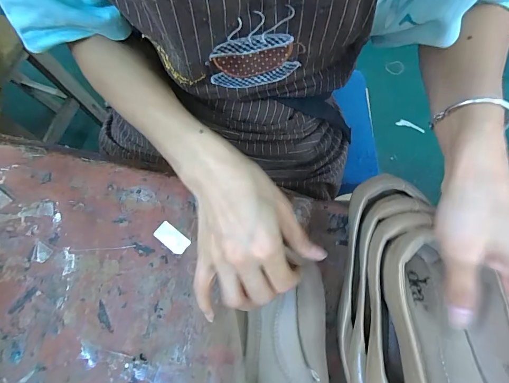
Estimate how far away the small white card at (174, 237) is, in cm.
32.7
